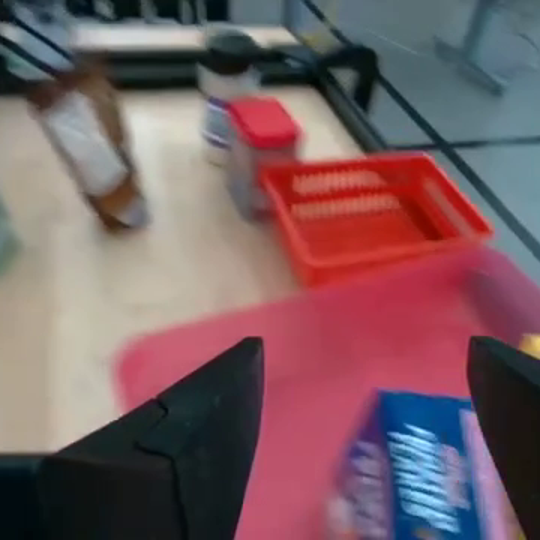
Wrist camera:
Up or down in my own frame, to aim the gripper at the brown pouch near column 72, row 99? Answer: up
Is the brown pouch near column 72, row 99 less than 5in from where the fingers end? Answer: no
